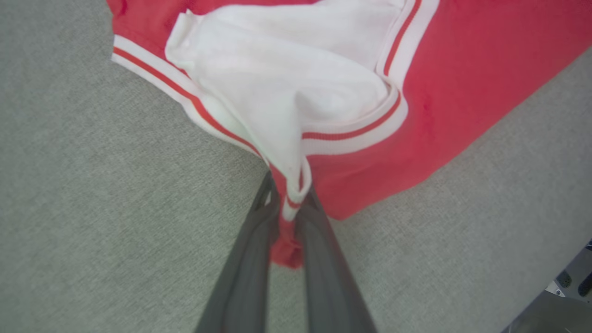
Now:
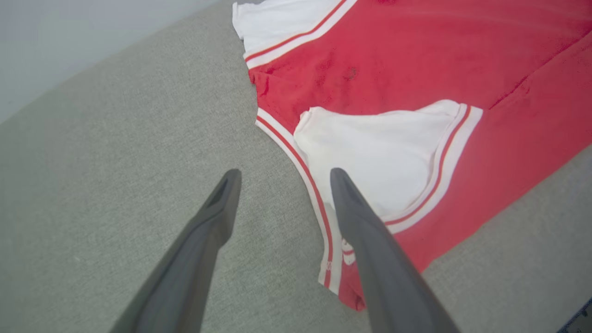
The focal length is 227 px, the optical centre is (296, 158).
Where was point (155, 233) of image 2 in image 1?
[60, 278]
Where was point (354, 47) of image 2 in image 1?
out of view
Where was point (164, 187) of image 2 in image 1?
[53, 211]
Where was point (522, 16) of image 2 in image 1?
out of view
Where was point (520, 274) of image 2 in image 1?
[517, 264]
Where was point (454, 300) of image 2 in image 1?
[448, 303]
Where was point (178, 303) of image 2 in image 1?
on the gripper
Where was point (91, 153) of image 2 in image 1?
out of view
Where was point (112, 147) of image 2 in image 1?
out of view
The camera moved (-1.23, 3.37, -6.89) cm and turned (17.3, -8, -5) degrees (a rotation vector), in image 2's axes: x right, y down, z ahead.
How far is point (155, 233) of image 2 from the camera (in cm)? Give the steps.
Match in image 1: (60, 278)
Lens distortion: too large to triangulate
Depth ≈ 18.7 cm
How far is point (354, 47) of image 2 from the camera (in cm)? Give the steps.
Match in image 1: out of view, so can't triangulate
Depth ≈ 23.9 cm
